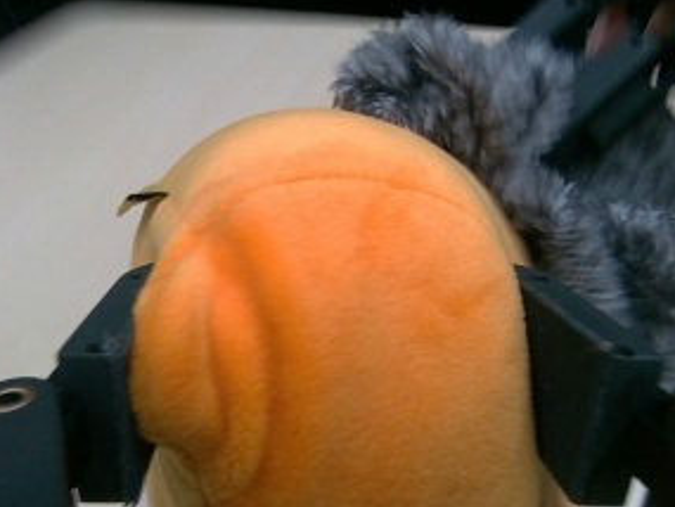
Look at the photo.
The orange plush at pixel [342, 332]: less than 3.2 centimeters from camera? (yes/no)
No
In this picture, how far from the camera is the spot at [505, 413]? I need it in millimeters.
Approximately 79 millimeters
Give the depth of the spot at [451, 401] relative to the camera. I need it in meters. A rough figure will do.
Approximately 0.08 meters
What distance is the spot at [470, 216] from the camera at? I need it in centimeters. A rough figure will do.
Approximately 8 centimeters
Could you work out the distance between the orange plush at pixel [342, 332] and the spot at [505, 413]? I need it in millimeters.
Approximately 28 millimeters
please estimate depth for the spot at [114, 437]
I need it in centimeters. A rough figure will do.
Approximately 7 centimeters
